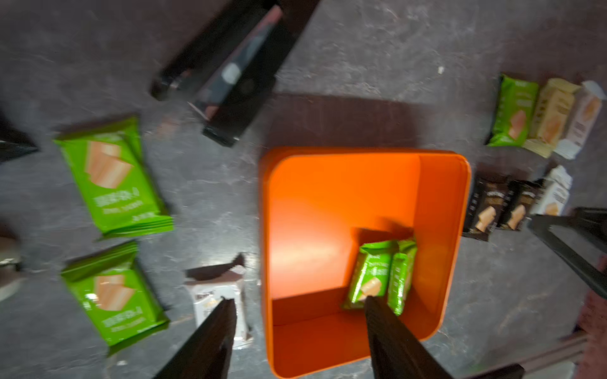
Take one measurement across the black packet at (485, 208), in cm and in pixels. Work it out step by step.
Physical size: about 8.3 cm
Opposite edges: (478, 239), (495, 174)
Apparent size = sqrt((495 - 478)^2 + (239 - 174)^2) = 67 px
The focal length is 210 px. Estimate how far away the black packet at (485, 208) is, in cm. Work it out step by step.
Depth = focal length * physical size / apparent size = 210 * 8.3 / 67 = 26.0 cm
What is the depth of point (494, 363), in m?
0.386
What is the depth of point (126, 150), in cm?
15.4
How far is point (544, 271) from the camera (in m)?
0.368
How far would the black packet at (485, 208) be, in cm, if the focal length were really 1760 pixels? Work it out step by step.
Depth = focal length * physical size / apparent size = 1760 * 8.3 / 67 = 218.0 cm
